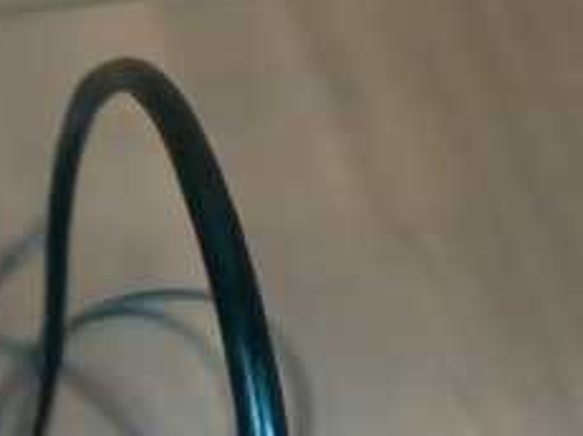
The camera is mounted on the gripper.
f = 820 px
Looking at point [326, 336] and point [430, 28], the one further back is point [430, 28].
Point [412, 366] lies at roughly 0.526 metres from the camera.
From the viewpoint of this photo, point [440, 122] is 0.596 metres away.
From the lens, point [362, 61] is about 0.594 metres away.
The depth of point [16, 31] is 0.527 metres.
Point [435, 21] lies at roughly 0.625 metres from the camera.
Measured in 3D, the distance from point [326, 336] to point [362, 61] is 0.204 metres.
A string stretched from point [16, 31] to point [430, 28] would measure 0.296 metres.
